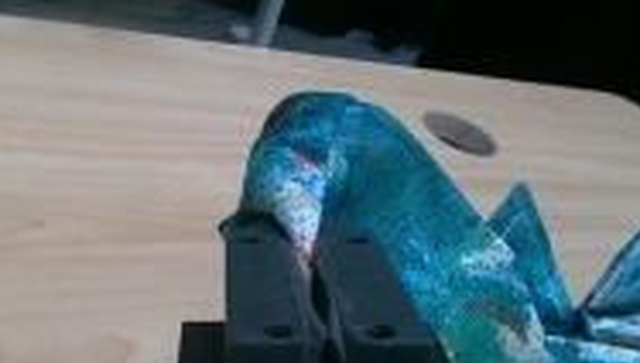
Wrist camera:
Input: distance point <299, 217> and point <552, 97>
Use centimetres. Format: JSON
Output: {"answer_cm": 52.9}
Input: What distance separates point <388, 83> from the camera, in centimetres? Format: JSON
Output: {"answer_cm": 50.7}
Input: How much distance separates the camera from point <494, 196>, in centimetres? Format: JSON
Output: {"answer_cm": 42.8}
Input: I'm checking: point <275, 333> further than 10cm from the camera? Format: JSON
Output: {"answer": false}
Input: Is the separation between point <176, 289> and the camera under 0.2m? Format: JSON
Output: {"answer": false}
